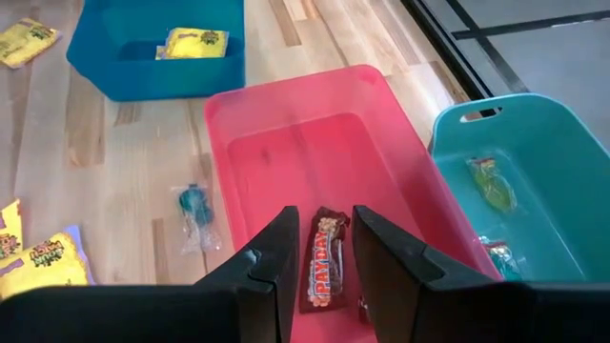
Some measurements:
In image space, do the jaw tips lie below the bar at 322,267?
No.
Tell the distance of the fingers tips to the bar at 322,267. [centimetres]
About 17.6 centimetres.
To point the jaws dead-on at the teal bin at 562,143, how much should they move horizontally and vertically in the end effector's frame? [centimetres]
Right by 24.4 centimetres; down by 2.6 centimetres.
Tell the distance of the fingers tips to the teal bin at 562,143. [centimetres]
About 31.5 centimetres.
